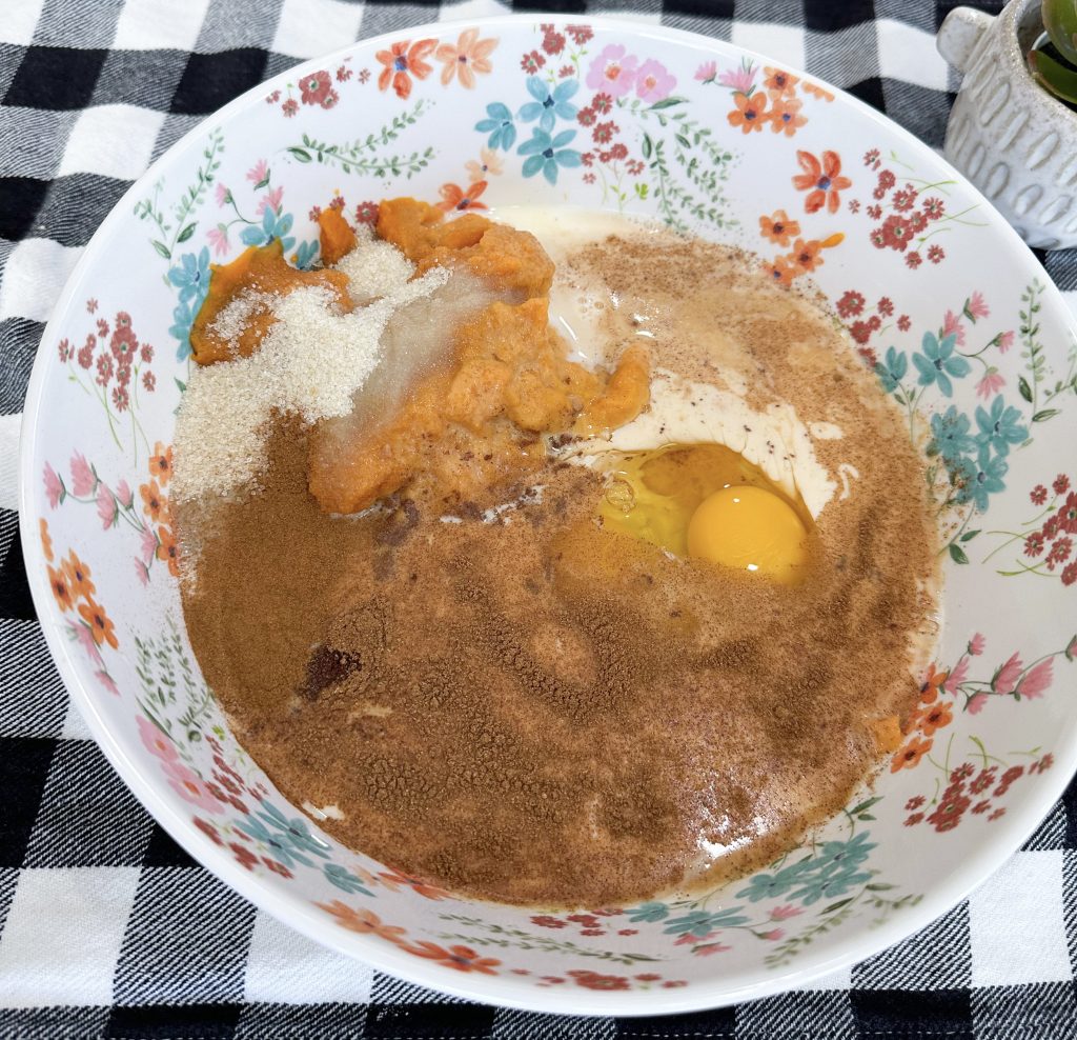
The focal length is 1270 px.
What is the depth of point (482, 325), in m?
0.365
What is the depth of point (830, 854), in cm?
31.2
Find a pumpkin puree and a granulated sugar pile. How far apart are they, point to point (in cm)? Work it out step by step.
Pumpkin puree: pixel (452, 399), depth ~ 35.7 cm
Granulated sugar pile: pixel (287, 368), depth ~ 36.0 cm
Offset in the image plane ~ 4.8 cm
Depth offset = 36.0 - 35.7 = 0.3 cm
Straight-line distance = sqrt(offset in the image plane**2 + depth offset**2) = sqrt(4.8**2 + 0.3**2) = 4.8 cm
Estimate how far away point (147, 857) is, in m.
0.318
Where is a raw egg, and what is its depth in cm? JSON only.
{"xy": [707, 508], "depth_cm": 36.5}
